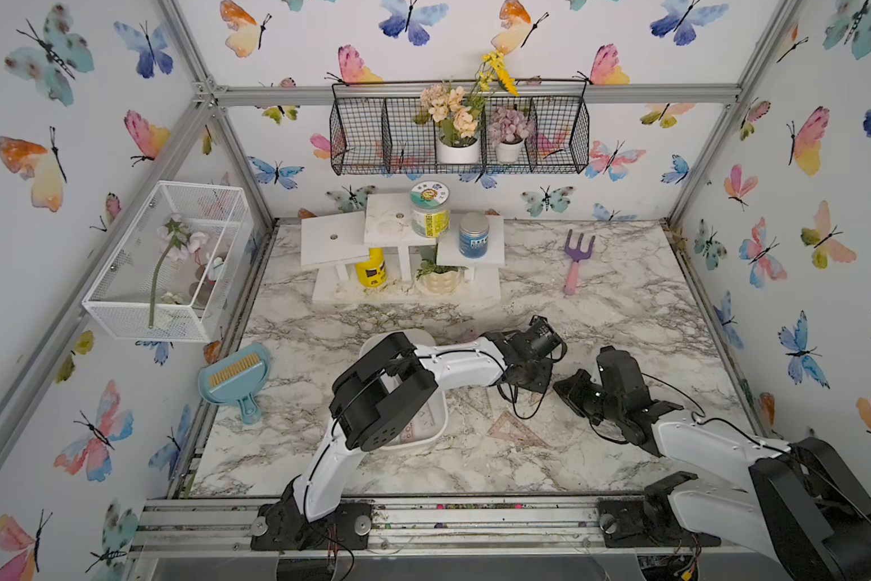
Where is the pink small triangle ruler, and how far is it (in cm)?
(530, 437), 85.6 cm
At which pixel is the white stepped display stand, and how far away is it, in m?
(373, 253), 0.979 m
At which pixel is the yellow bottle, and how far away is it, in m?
(372, 272), 1.016 m
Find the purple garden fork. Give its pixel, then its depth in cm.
(577, 254), 116.4 cm
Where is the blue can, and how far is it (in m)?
(474, 227), 0.898 m
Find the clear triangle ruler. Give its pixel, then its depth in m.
(479, 397), 0.908 m
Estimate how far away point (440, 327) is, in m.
1.019
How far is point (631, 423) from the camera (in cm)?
67.1
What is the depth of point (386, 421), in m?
0.506
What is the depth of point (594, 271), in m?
1.126
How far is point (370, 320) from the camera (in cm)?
102.9
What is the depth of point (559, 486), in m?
0.802
